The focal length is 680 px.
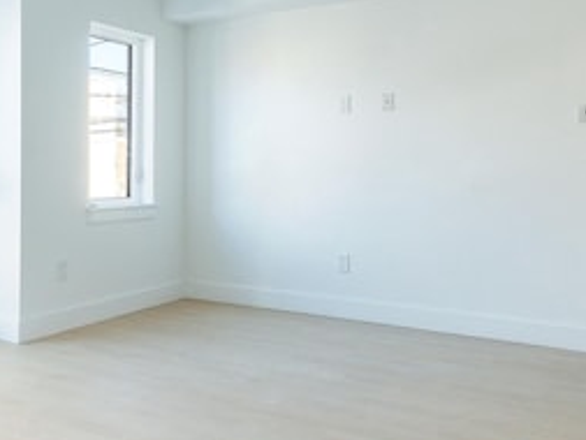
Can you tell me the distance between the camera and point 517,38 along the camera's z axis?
481 centimetres

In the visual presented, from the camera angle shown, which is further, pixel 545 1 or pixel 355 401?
pixel 545 1

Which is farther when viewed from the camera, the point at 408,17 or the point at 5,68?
the point at 408,17

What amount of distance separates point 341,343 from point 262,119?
201 centimetres

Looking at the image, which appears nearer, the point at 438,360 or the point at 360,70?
the point at 438,360

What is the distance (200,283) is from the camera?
5958mm

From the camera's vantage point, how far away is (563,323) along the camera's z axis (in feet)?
15.7

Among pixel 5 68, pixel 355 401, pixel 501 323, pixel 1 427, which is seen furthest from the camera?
pixel 501 323

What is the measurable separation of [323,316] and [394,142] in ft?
4.71

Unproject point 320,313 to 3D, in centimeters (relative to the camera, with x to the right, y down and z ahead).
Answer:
(18, 73, 549)

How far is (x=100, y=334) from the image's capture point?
4.56 metres

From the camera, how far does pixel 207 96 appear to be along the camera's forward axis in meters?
5.85

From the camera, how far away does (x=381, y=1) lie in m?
5.16

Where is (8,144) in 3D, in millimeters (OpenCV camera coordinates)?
(-1894, -502, 4225)

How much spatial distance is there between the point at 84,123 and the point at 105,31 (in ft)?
2.88

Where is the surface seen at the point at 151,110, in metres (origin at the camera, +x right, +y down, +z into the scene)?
(-1.21, -0.94, 5.59)

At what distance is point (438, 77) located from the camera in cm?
503

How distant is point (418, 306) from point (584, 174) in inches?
54.8

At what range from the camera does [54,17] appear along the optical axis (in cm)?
441

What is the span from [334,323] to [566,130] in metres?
2.02

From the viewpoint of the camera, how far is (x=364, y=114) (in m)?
5.28

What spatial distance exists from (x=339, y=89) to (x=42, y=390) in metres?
3.19

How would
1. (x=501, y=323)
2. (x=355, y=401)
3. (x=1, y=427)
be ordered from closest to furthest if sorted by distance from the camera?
(x=1, y=427), (x=355, y=401), (x=501, y=323)
